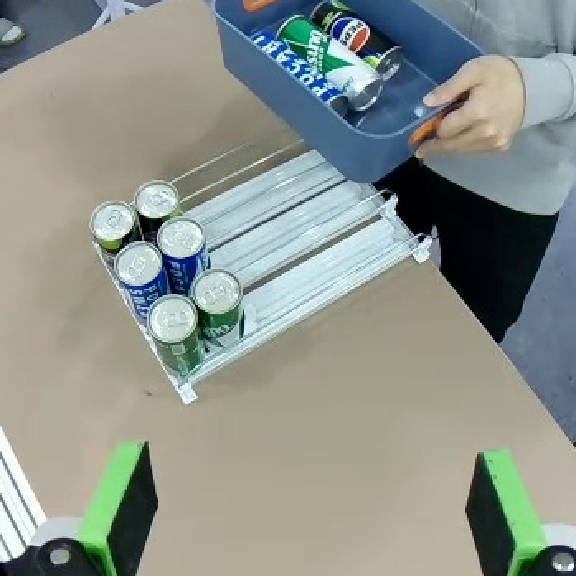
With x increasing rightward, is the step dx from the image centre to the blue-and-white can at x=180, y=238 positive?
A. no B. yes

A

Which side of the image is free of the blue-and-white can at x=180, y=238, left or right?
A. right B. left

A

